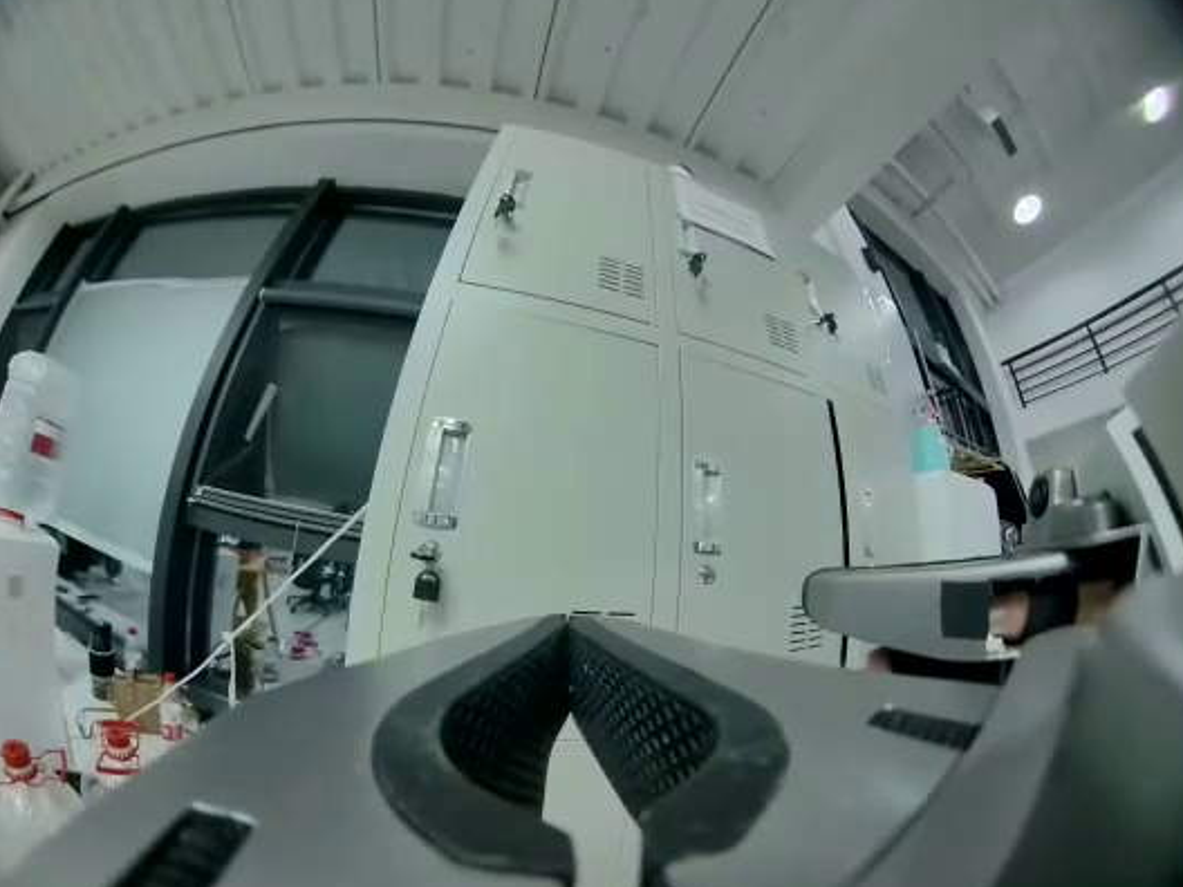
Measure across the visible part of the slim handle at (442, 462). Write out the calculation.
Physical size ≈ 11.7 cm
Opposite edges: (434, 528), (448, 417)
Apparent size = √((448 - 434)² + (528 - 417)²) = 112 px
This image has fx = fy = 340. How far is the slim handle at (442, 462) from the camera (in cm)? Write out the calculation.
Depth = focal length · physical size / apparent size = 340 · 11.7 / 112 = 35.5 cm
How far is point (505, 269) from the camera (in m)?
0.411
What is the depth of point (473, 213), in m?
0.427
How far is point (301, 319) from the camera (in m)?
1.052
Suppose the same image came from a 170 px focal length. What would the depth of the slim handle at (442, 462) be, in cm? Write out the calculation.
Depth = focal length · physical size / apparent size = 170 · 11.7 / 112 = 17.8 cm
